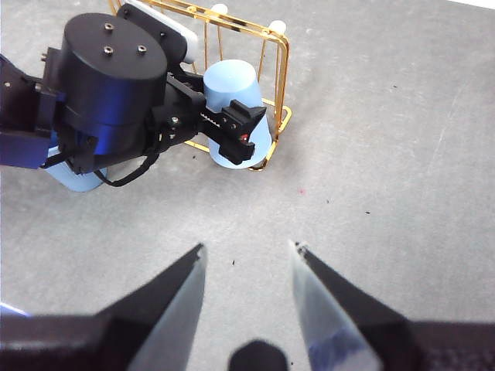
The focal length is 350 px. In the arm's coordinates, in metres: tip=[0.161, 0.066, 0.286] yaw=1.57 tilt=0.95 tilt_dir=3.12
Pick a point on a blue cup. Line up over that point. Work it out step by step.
Blue cup: pixel (229, 80)
Where the gripper would land: (240, 352)
Gap right in the picture ≈ -0.021 m
Gap up in the picture ≈ 0.235 m
Picture right, in the arm's axes = (cos(yaw), sin(yaw)) = (cos(1.57), sin(1.57)) = (0.001, 1.000)
Picture up, in the arm's axes = (-sin(yaw), cos(yaw)) = (-1.000, 0.001)
Move = gap right · picture right + gap up · picture up = -0.021 · (0.001, 1.000) + 0.235 · (-1.000, 0.001) = (-0.235, -0.021) m
Goal = tip + move = (0.161, 0.066) + (-0.235, -0.021) = (-0.074, 0.045) m
Distance to move = √((-0.235)² + (-0.021)²) = 0.236 m
Already lined up (within 0.02 m)? 0.236 ≥ 0.02, so no
